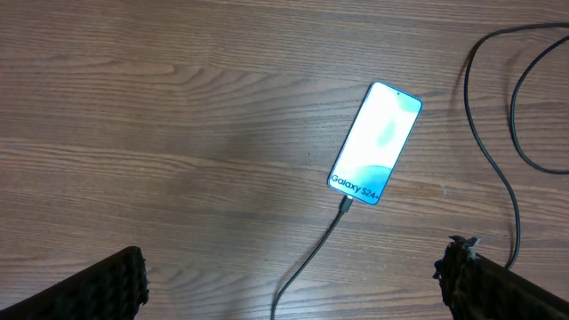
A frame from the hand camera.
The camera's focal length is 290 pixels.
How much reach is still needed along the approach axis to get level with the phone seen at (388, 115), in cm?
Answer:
Around 30.6 centimeters
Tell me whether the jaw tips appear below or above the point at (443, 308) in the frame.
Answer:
Above
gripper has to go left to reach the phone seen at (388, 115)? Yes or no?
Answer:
No
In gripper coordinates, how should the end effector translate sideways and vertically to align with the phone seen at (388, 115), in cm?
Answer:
13.9 centimeters right, 4.4 centimeters down
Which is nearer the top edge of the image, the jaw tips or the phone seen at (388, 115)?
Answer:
The phone seen at (388, 115)
